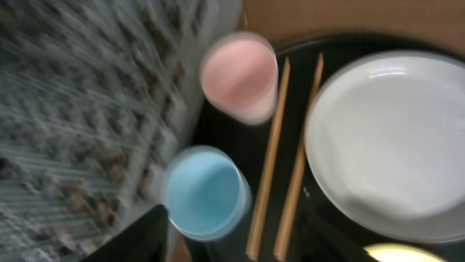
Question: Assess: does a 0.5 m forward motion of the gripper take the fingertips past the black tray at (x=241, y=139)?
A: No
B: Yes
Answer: B

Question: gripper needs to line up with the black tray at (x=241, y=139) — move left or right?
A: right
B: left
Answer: A

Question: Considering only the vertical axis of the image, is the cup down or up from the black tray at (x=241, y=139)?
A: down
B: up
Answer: A

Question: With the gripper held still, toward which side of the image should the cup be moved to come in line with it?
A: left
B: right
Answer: B

